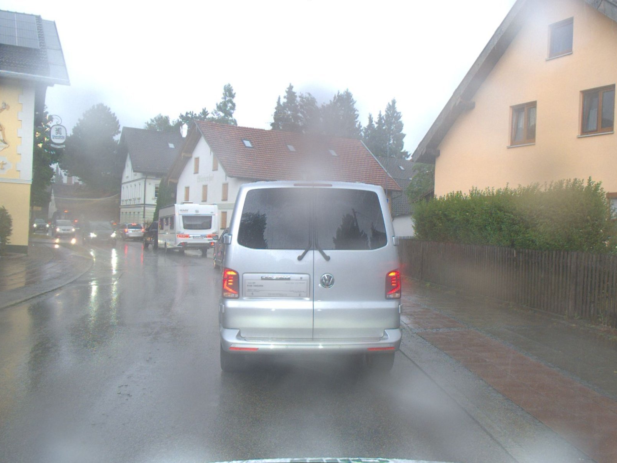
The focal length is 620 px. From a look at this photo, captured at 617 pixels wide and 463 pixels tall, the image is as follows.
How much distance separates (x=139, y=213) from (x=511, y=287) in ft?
207

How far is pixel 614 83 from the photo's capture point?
15966 millimetres

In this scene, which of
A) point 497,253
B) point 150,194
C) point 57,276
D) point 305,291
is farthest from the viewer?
point 150,194

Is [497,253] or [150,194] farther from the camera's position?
[150,194]

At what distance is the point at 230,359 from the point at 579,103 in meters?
14.4

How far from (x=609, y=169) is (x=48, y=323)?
44.8 ft

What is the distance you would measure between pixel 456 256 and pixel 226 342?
384 inches

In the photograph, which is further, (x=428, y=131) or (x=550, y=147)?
(x=428, y=131)

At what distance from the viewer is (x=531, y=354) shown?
7381 mm

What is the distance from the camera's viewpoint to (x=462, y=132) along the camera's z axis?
69.4ft

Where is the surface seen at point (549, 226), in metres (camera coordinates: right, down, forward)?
(4.09, -0.08, 10.56)

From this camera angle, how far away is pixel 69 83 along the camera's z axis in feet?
81.2

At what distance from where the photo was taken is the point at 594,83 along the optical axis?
16.4 metres

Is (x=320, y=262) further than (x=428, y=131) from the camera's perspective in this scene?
No

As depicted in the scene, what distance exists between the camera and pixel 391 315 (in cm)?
590

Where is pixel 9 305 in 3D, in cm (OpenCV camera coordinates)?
(-586, 138, 1219)

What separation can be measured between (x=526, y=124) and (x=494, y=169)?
171 centimetres

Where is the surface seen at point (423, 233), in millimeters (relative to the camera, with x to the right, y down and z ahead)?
(3089, 45, 16769)

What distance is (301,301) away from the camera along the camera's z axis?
5875mm

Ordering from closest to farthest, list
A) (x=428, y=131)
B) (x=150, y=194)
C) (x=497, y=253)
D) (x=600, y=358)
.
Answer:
(x=600, y=358), (x=497, y=253), (x=428, y=131), (x=150, y=194)

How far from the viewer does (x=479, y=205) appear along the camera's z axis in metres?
13.8

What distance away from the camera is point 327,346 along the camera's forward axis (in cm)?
582

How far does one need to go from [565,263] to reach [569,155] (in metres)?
7.86
